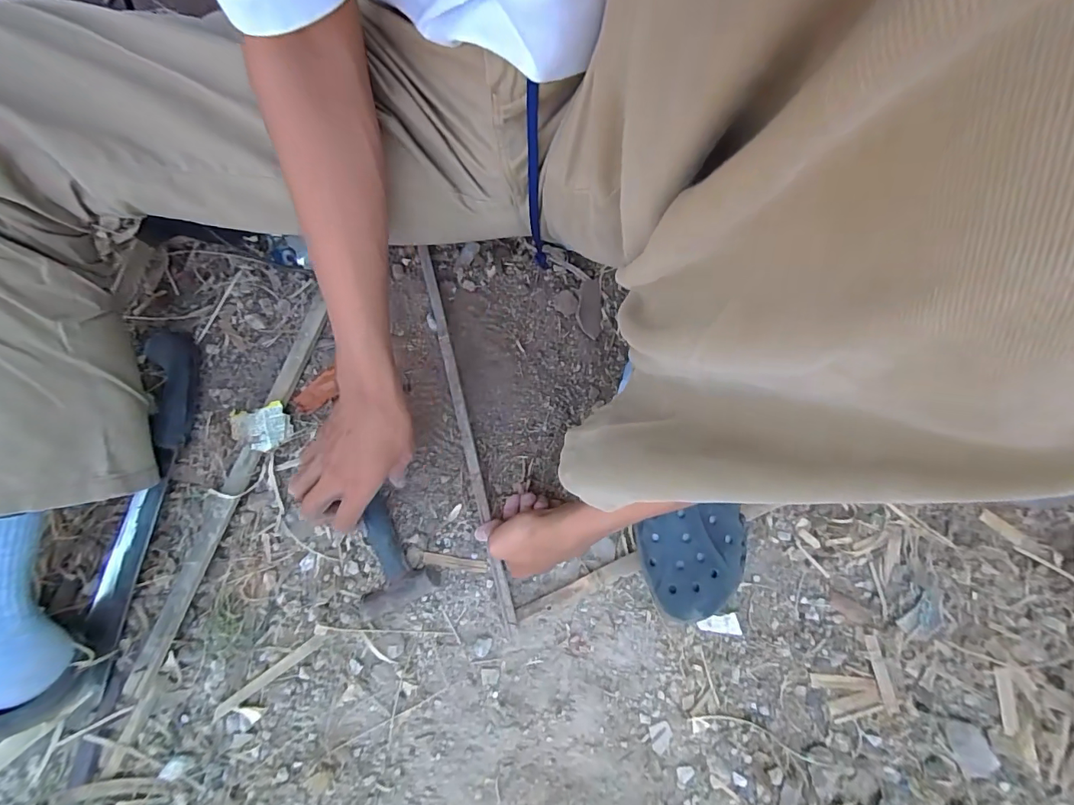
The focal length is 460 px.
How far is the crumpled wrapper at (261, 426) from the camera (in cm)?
54.4
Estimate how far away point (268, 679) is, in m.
0.486
